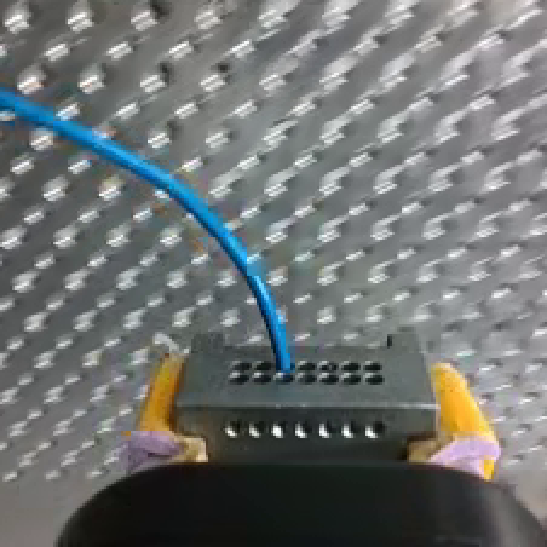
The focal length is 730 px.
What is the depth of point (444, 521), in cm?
8.2
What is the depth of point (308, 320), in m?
0.302
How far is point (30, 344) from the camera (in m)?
0.306
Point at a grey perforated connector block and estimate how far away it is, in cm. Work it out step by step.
Pixel: (335, 410)
Edges: (177, 396), (434, 396)
Span in pixels = 434 - 177 = 257 px
Actual span ≈ 4.1 cm
Depth = focal length × actual span / span in pixels = 730 × 4.1 / 257 = 11.6 cm
